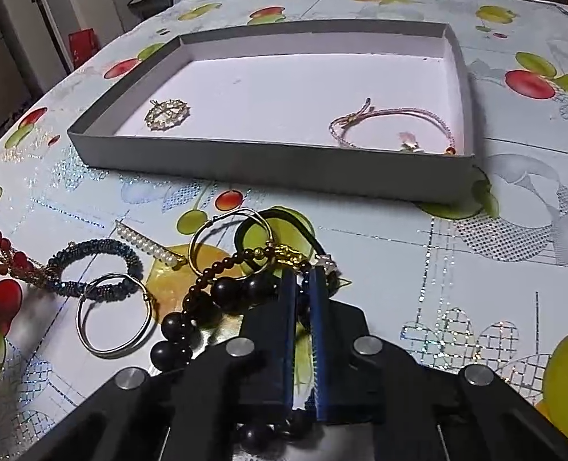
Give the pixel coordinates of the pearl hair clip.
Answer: <150, 248>
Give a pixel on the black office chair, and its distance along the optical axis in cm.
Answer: Not in frame.
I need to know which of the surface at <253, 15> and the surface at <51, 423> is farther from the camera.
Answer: The surface at <253, 15>.
